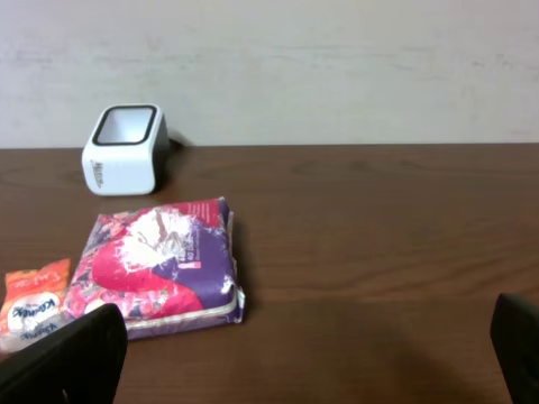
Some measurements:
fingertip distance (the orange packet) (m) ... 0.261
